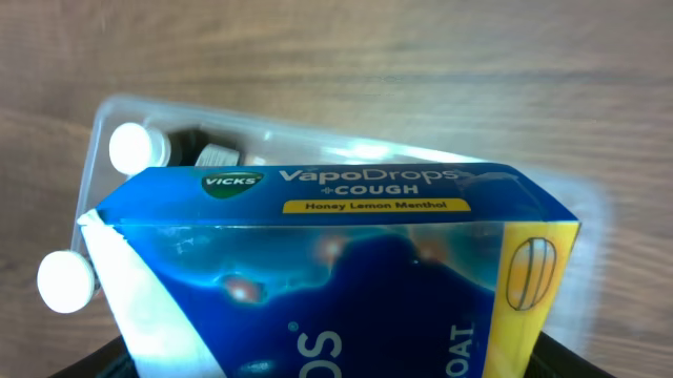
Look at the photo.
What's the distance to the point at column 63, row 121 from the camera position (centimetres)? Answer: By my estimate, the point at column 63, row 121 is 35.7 cm from the camera.
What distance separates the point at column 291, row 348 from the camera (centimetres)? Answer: The z-distance from the camera to the point at column 291, row 348 is 6.1 cm.
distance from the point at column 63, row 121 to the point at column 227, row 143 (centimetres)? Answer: A string stretched from the point at column 63, row 121 to the point at column 227, row 143 would measure 19.0 cm.
